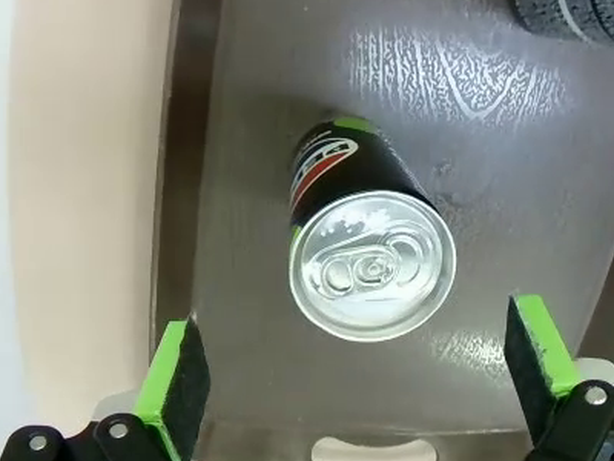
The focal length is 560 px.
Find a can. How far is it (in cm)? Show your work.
Location: (373, 252)
Opposite edges: (293, 229), (448, 229)
Span in pixels = 448 - 293 = 155 px
True span ~ 4.7 cm
Depth = focal length * true span / span in pixels = 560 * 4.7 / 155 = 17.0 cm
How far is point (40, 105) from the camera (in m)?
0.267
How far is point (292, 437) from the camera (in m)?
0.327
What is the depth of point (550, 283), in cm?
30.8
